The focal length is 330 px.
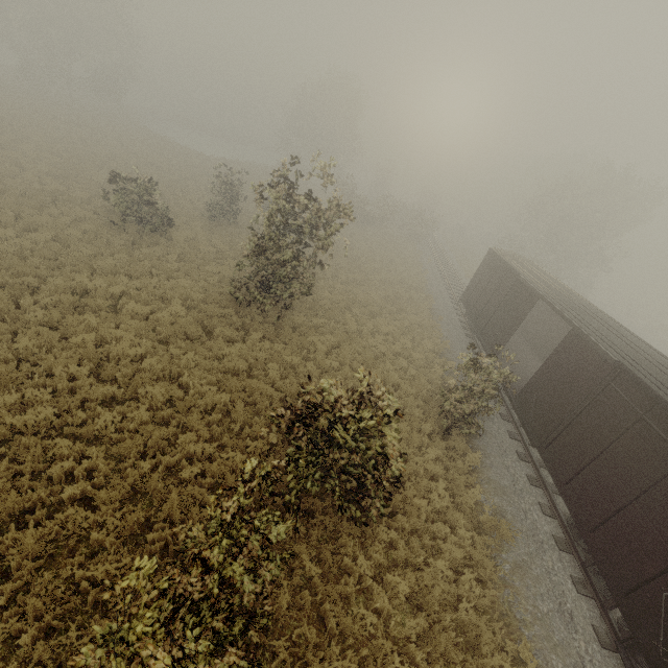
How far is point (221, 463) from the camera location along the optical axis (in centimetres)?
841

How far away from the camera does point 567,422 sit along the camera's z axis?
32.8 feet

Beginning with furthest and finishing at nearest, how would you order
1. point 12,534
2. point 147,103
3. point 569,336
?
point 147,103 > point 569,336 > point 12,534

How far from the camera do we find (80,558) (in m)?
6.04

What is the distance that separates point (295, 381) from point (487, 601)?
7.91 metres

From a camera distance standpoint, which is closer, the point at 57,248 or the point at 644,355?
the point at 644,355

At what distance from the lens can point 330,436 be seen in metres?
7.29

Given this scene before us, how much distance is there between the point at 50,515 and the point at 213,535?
15.0ft

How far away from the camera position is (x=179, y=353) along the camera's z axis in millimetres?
11039

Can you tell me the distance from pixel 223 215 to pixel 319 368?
14114mm

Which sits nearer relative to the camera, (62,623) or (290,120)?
(62,623)

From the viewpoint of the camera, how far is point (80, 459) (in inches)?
299

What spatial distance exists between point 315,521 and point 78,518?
468 centimetres

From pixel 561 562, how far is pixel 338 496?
6889 mm

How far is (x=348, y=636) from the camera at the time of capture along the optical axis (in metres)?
6.55

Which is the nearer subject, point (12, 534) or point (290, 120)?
point (12, 534)

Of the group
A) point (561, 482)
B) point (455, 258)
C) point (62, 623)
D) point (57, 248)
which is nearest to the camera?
point (62, 623)

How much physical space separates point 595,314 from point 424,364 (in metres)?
6.87

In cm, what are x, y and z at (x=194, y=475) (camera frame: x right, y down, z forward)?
(-335, 340, 803)
